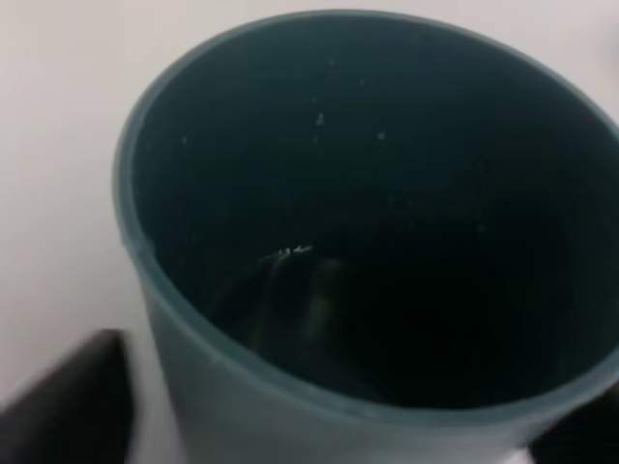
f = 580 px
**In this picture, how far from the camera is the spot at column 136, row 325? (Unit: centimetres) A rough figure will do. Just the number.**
15

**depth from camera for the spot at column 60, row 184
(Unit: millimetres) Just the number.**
171

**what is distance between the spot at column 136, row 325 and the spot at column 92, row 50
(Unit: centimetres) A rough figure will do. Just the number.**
11

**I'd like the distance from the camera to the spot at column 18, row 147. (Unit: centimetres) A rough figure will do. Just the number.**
18

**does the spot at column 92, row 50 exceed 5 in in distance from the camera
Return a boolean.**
True

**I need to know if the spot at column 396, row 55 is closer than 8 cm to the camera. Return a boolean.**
False

